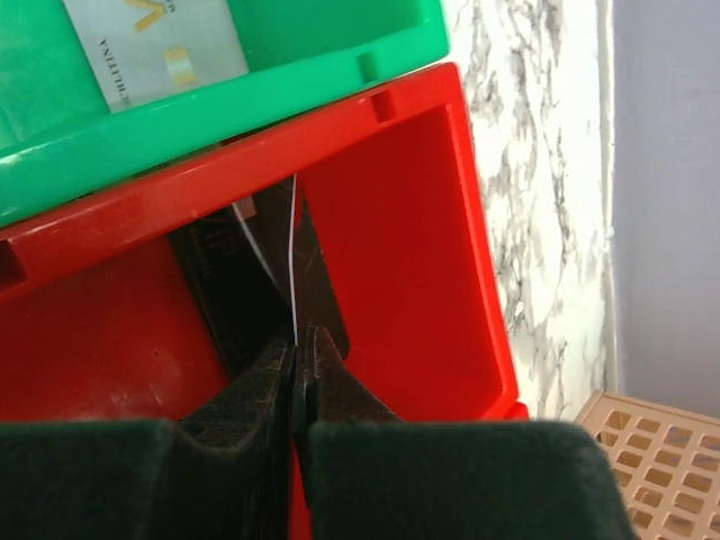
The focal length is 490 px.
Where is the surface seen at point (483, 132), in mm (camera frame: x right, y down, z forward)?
(71, -81, 291)

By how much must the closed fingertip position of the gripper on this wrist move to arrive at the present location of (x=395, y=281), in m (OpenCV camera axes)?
(0.031, -0.015, 0.033)

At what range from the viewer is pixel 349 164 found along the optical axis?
0.170 metres

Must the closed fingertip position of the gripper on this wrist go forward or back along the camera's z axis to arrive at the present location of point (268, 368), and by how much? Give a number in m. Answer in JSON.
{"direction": "back", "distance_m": 0.045}

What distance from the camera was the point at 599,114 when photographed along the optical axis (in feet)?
1.320

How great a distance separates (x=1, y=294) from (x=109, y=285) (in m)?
0.086

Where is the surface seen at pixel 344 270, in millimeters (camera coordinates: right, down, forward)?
(-6, 0, 196)

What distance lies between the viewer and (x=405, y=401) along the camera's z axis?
0.623 ft

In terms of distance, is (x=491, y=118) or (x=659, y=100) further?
(x=659, y=100)

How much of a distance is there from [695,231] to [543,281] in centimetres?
15.9

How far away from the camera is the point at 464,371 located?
17.7 centimetres

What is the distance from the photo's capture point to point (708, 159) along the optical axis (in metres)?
0.398

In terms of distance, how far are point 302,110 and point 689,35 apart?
408mm

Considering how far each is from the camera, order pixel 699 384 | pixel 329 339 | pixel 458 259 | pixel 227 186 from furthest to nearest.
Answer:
pixel 699 384 → pixel 458 259 → pixel 329 339 → pixel 227 186

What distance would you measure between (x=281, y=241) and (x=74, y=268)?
100 mm

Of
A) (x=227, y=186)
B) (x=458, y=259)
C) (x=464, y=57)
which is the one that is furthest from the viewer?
(x=464, y=57)

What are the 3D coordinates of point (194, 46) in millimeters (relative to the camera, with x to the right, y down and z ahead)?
(-57, -77, 163)

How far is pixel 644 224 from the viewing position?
442 millimetres

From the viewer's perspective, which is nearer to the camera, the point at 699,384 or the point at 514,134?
the point at 514,134

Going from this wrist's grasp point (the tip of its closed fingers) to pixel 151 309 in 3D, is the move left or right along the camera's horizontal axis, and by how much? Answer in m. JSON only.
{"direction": "left", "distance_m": 0.053}

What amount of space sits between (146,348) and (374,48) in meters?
0.117

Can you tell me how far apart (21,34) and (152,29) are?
0.038 metres

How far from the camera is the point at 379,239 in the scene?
0.580 ft

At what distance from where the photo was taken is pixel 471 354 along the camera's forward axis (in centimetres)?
17.2

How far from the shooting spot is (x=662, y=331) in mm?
456

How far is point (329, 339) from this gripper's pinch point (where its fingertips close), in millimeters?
22
